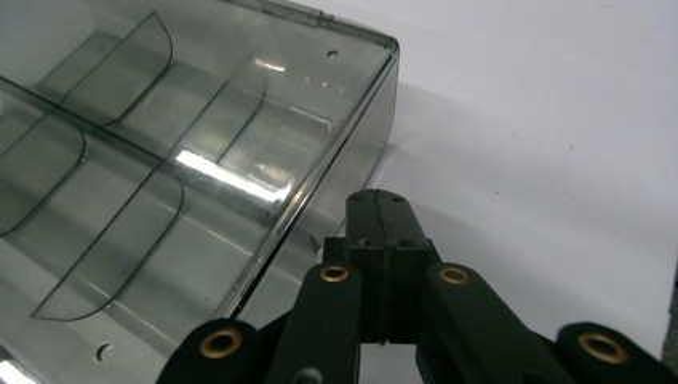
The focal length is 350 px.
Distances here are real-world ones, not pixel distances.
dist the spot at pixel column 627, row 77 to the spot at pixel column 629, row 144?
About 3.5 cm.

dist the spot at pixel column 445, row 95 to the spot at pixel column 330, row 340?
About 13.0 cm.

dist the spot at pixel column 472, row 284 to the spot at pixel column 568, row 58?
About 14.3 cm.

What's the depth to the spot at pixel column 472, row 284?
About 6.5 cm.

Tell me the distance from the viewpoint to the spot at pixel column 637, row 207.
About 12.4 cm.

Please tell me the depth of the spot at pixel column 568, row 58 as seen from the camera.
About 15.6 cm.

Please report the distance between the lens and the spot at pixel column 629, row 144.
About 13.5 cm.

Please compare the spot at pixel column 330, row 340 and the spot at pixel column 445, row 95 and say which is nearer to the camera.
The spot at pixel column 330, row 340.

